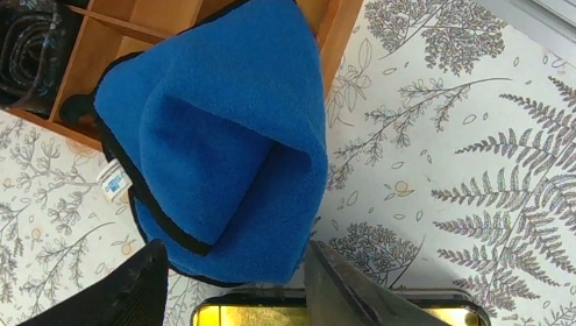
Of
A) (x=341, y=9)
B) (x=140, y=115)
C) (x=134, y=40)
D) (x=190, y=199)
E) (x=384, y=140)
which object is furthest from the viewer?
(x=134, y=40)

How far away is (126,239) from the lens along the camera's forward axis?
15.02 inches

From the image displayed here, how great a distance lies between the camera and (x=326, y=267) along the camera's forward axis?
0.387 feet

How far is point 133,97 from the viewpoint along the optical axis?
29.3cm

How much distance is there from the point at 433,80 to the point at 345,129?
0.06m

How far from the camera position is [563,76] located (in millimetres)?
318

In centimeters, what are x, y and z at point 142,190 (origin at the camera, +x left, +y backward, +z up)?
(8.8, -29.7, -1.7)

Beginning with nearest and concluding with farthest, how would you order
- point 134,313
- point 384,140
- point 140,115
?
1. point 134,313
2. point 140,115
3. point 384,140

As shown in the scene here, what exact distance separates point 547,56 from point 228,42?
0.637 ft

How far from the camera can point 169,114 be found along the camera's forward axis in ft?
0.84

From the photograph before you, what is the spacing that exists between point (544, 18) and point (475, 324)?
20.6 cm

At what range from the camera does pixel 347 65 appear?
1.154ft

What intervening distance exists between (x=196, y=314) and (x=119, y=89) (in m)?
0.15

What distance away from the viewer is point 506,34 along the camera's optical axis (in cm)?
32.9

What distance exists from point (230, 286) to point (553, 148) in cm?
22.3

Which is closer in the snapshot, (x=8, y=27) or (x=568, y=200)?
(x=568, y=200)

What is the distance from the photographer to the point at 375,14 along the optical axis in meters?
0.35

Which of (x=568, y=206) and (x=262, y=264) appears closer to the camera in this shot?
(x=262, y=264)

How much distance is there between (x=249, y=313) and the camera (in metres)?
0.35

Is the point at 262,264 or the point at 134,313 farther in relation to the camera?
the point at 262,264

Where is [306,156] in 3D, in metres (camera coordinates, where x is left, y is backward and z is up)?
(-0.008, -0.251, 0.003)

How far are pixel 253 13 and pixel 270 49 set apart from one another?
0.111 feet

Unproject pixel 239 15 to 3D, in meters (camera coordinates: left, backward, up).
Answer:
(0.029, -0.296, 0.085)
